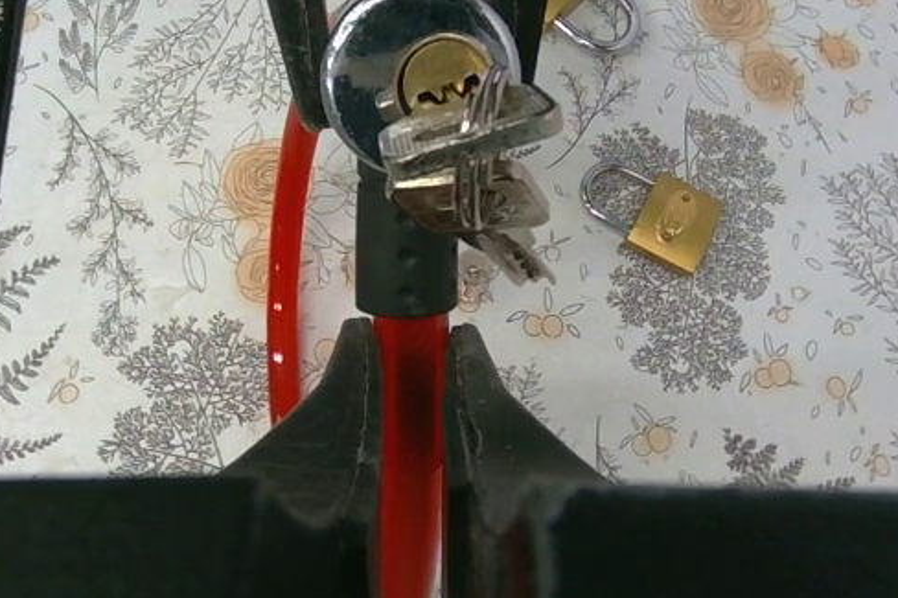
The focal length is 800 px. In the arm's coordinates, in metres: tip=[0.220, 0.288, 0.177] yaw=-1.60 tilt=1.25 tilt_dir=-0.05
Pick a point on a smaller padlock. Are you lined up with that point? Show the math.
Smaller padlock: pixel (672, 227)
Where the gripper would land if lowered vertically: (419, 342)
Error right in the image ≈ 0.114 m
Error up in the image ≈ 0.090 m
Image right, in the arm's axes = (cos(yaw), sin(yaw)) = (cos(-1.60), sin(-1.60)) = (-0.029, -1.000)
Image up, in the arm's axes = (-sin(yaw), cos(yaw)) = (1.000, -0.029)
Move = error right · image right + error up · image up = 0.114 · (-0.029, -1.000) + 0.090 · (1.000, -0.029) = (0.087, -0.117) m
Goal = tip + move = (0.220, 0.288) + (0.087, -0.117) = (0.307, 0.171) m
Distance to move = √(0.087² + (-0.117)²) = 0.146 m
Lined up (within 0.02 m)? 0.146 ≥ 0.02, so no
